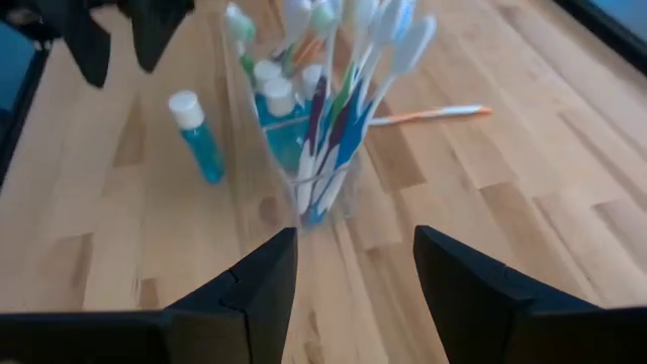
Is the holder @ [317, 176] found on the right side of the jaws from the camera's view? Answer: no
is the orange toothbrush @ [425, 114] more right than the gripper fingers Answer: yes
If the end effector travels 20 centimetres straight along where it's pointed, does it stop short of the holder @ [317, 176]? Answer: no
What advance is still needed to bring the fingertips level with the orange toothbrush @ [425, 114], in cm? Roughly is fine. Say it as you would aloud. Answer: twenty-seven centimetres
